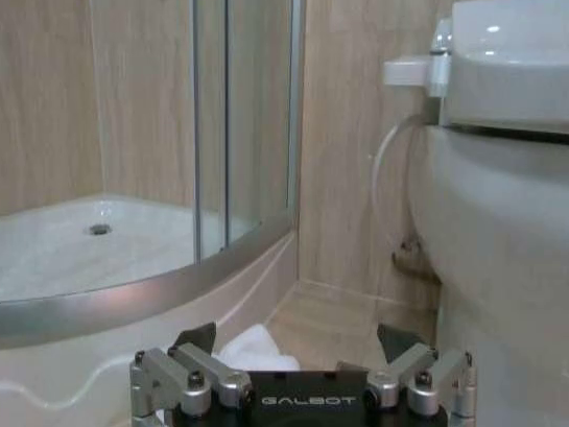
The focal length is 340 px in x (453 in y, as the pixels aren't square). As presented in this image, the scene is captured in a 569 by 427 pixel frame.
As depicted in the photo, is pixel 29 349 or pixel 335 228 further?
pixel 335 228

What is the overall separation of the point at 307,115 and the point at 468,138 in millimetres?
698

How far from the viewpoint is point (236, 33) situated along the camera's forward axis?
0.728 metres

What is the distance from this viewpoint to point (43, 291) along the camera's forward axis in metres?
0.789

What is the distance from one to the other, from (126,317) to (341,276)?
67.2 cm

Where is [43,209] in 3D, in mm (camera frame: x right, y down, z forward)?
(-861, -12, 1192)

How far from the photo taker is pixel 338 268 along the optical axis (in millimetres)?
1088

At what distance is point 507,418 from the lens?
417 millimetres

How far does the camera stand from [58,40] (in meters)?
1.217

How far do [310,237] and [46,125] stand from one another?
983 mm

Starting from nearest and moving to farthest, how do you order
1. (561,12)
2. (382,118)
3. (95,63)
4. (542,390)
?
(542,390) < (561,12) < (382,118) < (95,63)

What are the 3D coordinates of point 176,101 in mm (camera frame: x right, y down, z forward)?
(-384, -300, 1212)

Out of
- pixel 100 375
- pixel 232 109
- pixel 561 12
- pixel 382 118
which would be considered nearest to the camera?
pixel 561 12

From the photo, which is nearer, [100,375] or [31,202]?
[100,375]

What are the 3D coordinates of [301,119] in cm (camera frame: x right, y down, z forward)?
(5.3, -22.1, 106.6)

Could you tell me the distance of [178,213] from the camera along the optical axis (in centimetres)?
124.6

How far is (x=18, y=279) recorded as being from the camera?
0.835 metres

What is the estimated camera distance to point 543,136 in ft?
1.039

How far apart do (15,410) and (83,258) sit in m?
0.474

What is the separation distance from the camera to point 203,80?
0.688m

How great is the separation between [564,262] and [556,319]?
5.7 centimetres

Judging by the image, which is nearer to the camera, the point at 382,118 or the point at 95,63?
the point at 382,118

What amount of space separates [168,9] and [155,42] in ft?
0.327
